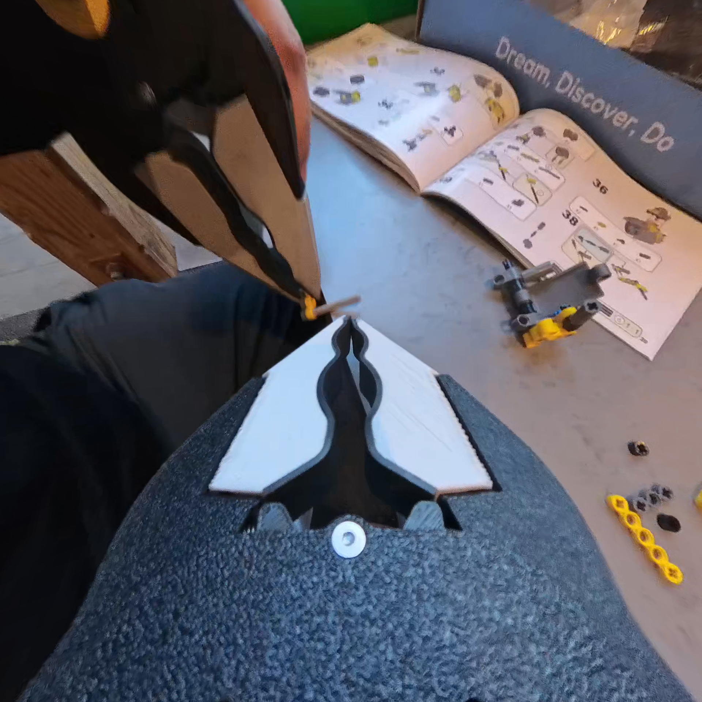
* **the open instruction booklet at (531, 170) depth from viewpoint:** 8 inches
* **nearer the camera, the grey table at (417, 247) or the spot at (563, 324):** the spot at (563, 324)
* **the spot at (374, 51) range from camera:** 11 inches
